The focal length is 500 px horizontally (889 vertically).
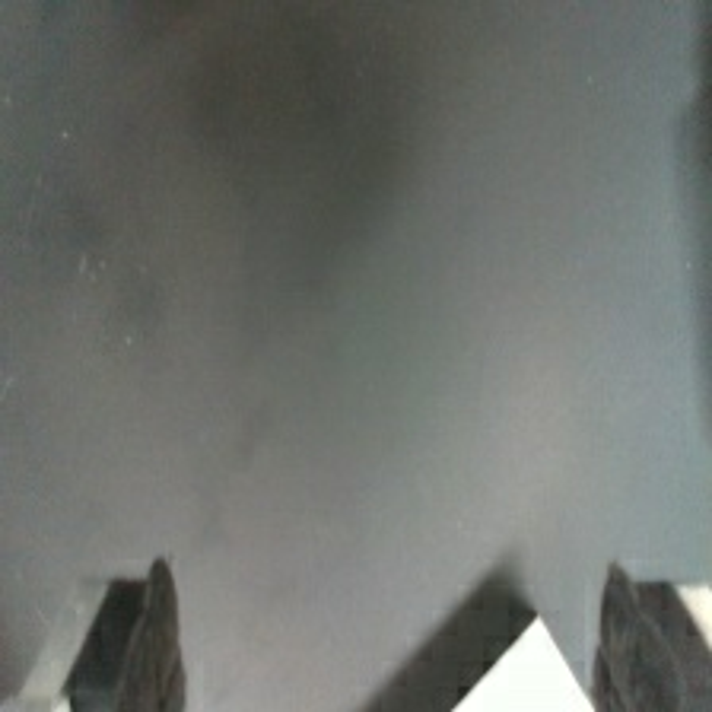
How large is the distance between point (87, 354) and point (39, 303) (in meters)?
0.01

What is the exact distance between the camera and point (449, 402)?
0.501 feet

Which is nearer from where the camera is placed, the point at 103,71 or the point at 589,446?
the point at 103,71

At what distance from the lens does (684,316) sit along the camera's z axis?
0.538ft

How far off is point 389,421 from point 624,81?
0.09 metres

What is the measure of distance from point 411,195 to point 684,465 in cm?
11.0

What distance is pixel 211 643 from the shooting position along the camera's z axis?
149mm

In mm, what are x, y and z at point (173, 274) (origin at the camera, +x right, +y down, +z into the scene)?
(-50, -11, 135)

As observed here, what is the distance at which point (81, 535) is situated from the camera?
13.9 centimetres

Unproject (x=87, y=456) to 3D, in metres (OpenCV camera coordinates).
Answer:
(-0.074, 0.016, 0.136)

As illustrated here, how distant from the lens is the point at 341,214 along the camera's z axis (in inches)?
5.55

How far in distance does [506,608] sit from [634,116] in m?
0.10

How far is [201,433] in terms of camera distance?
14.1 centimetres

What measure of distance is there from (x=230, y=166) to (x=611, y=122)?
0.369 feet

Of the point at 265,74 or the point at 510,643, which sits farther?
the point at 510,643

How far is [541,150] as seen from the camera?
14.9 cm

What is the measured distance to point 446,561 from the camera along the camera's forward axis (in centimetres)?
15.9

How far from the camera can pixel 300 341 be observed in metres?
0.14

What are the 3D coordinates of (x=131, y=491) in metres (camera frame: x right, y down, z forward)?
(-0.063, 0.022, 0.140)

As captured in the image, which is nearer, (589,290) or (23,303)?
(23,303)

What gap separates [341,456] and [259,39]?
6.9 cm
